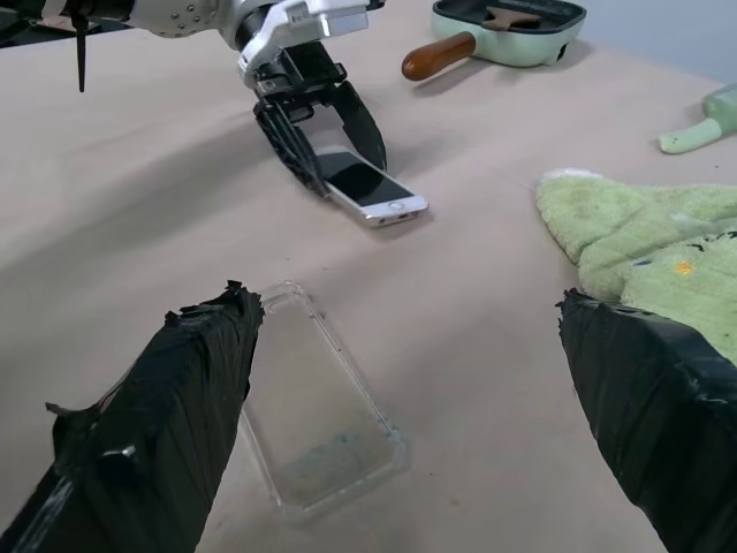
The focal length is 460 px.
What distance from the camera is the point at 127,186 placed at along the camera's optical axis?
1.160 ft

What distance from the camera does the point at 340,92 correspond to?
356 millimetres

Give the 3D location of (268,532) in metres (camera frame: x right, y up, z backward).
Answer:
(-0.038, -0.103, -0.181)

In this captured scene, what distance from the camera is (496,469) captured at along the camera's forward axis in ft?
0.66

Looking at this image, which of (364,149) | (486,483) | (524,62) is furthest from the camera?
(524,62)

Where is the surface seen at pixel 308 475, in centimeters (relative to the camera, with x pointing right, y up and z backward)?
(-2.4, -8.7, -19.9)

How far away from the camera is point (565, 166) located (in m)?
0.39

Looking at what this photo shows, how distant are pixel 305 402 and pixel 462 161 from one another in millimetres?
258

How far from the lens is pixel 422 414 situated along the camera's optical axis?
0.723 ft

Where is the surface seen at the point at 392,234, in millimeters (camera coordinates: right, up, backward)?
(21, 29, -319)

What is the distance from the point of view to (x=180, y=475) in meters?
0.06

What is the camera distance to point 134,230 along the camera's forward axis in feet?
1.03

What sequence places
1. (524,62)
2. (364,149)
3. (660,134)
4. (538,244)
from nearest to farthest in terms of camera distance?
(538,244), (364,149), (660,134), (524,62)

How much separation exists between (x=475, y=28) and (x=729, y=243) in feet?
1.30

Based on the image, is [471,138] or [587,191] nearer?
[587,191]

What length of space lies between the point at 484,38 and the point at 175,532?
56.7 centimetres

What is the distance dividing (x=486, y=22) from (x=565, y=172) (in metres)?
0.26

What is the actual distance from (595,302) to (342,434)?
15.1 cm

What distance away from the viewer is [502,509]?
0.19 metres

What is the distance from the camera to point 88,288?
0.27 meters

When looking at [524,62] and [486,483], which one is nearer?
[486,483]

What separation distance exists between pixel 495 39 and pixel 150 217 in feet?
1.36

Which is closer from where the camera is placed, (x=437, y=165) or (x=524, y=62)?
(x=437, y=165)
